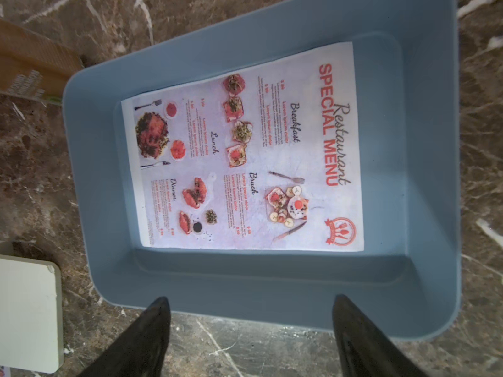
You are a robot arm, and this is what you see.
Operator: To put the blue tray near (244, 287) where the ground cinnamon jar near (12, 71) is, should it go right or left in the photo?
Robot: left
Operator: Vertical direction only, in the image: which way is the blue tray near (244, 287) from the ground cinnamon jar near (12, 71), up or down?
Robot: down
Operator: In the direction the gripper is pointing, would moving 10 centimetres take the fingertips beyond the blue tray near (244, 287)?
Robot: yes
